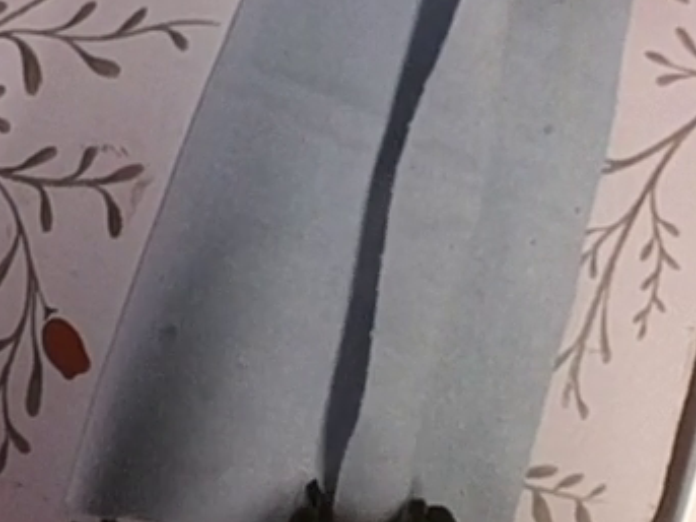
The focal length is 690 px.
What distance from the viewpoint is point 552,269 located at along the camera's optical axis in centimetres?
10.9

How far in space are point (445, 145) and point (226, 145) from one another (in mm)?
36

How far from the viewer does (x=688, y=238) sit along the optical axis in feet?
0.361

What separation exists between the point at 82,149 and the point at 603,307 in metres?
0.092

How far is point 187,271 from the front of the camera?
109 millimetres

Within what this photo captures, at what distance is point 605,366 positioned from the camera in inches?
4.22

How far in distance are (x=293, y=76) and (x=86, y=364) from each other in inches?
2.34

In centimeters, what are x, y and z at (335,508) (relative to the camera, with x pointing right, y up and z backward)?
(-0.2, -3.8, -10.3)

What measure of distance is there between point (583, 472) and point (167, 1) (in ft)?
0.357

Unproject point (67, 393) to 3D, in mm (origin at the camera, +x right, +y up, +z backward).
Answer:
(-46, -22, -107)

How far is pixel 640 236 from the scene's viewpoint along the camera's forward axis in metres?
0.110

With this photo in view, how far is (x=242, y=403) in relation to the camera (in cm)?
10.6

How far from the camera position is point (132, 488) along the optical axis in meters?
0.105

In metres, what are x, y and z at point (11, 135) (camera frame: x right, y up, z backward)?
(-0.061, 0.021, -0.114)

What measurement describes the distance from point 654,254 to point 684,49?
0.133 feet

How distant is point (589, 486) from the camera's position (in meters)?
0.104

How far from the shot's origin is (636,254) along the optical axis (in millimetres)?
110

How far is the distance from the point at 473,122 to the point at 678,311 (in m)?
0.048
